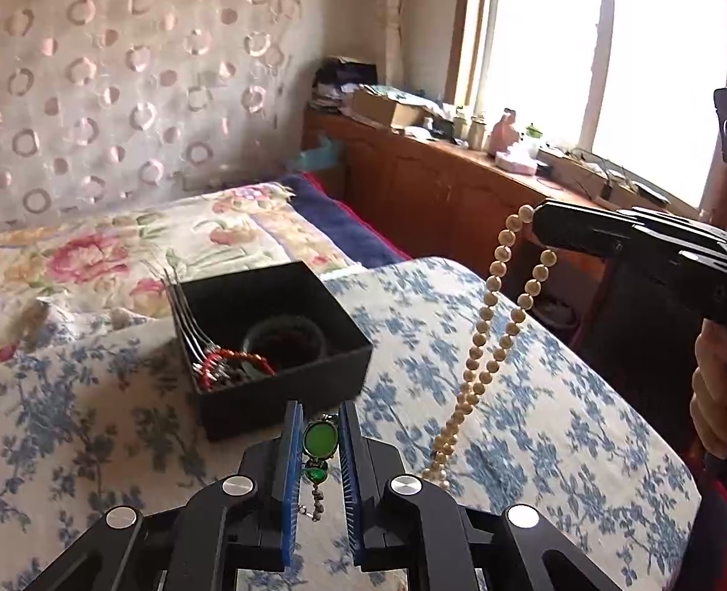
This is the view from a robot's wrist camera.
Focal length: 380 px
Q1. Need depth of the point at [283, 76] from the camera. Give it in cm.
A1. 189.5 cm.

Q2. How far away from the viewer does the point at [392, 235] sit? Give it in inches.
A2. 72.7 in.

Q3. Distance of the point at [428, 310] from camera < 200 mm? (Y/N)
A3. N.

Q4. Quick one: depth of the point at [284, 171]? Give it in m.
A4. 2.184 m.

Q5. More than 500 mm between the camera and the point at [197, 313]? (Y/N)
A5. N.

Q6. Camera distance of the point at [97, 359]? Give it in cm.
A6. 27.3 cm.

